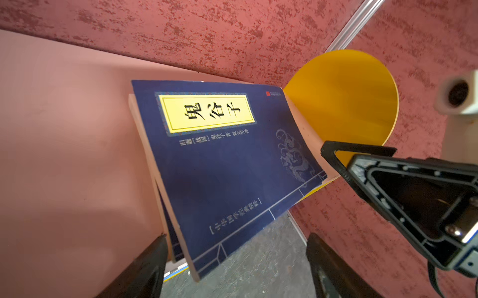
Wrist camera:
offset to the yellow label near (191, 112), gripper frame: Left: 3.8 cm, up: 5.0 cm, forward: 7.6 cm
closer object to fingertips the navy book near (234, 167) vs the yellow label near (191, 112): The navy book
